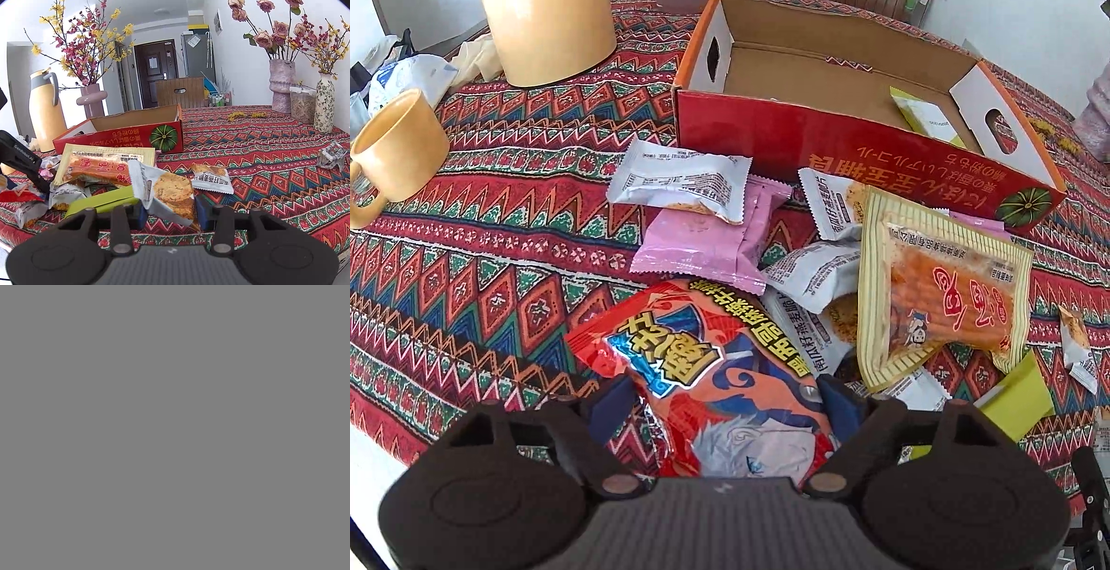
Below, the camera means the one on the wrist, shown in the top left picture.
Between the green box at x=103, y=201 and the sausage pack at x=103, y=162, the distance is 9.2 centimetres.
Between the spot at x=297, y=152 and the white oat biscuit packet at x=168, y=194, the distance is 33.3 centimetres.
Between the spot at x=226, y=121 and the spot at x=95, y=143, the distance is 41.3 centimetres.
